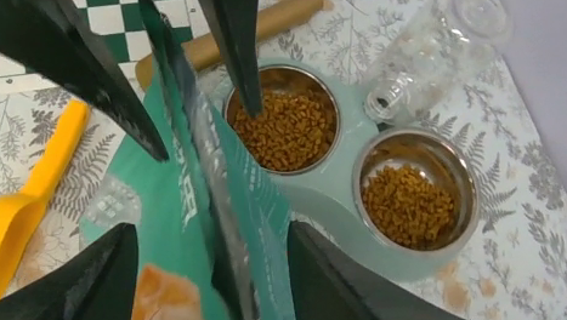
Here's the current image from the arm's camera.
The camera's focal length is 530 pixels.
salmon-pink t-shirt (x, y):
can't see any salmon-pink t-shirt
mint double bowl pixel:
[327, 190]
